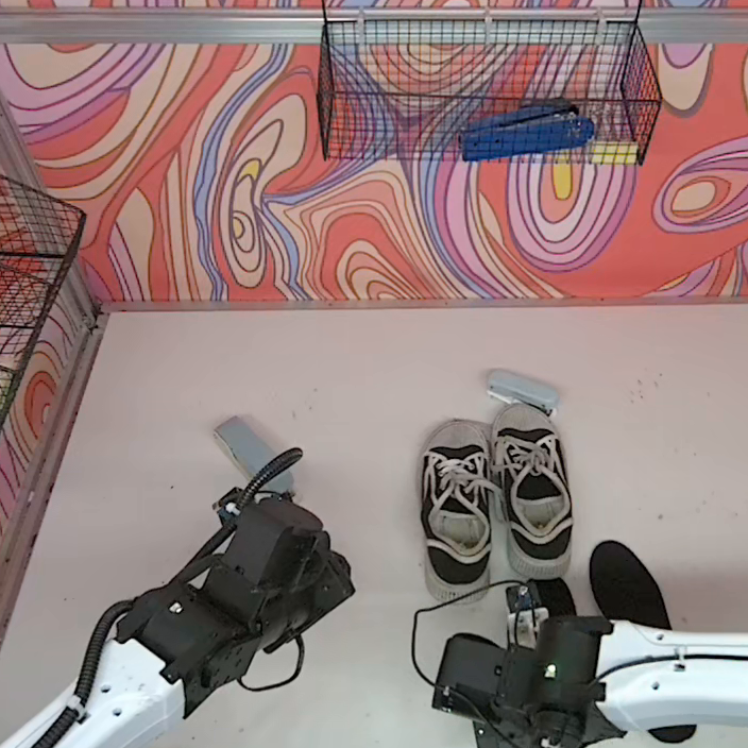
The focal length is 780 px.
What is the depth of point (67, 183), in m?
1.09
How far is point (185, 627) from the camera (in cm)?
55.5
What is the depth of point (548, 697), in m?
0.56
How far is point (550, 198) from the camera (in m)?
1.13
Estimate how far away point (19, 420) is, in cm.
107.2
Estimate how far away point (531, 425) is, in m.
1.04
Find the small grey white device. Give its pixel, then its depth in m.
(537, 394), 1.062 m
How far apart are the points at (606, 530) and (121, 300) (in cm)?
83.3
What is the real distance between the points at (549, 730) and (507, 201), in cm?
77.6
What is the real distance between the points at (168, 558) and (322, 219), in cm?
63.7
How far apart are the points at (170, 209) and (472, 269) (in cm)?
45.8
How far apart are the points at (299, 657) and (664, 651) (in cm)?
32.9
